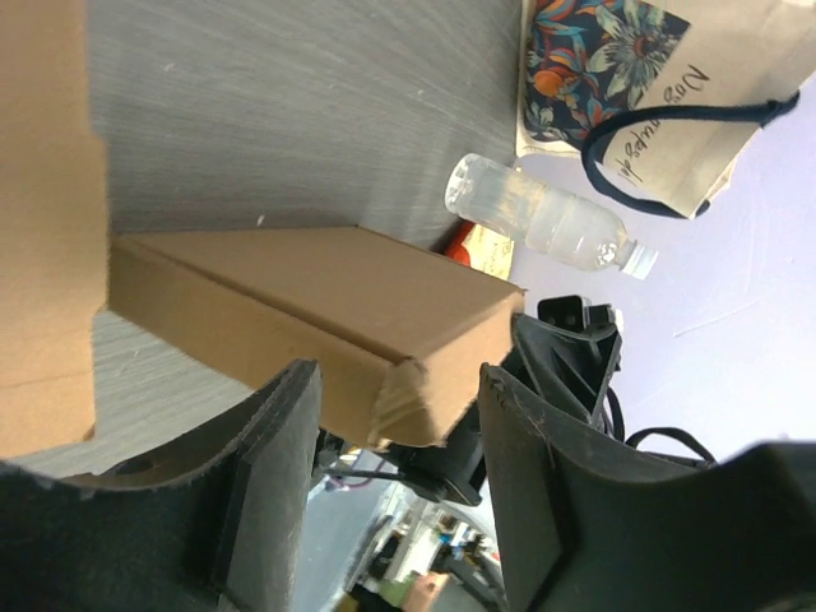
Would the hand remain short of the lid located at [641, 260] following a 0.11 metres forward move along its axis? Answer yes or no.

yes

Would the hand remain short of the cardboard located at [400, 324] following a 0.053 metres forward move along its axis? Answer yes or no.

no

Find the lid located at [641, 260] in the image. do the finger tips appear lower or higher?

lower

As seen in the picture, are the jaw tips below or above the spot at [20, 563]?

above

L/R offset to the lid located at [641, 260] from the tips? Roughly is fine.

right: 22 centimetres

